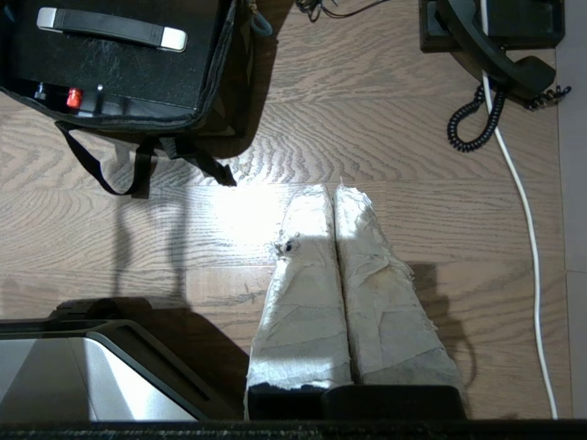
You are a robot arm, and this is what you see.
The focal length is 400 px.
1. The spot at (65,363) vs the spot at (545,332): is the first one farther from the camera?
no
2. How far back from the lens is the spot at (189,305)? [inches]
25.1 in from the camera.
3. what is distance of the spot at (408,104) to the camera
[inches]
Depth: 24.9 in.
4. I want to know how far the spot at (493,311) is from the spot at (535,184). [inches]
I'd say 8.2 in.
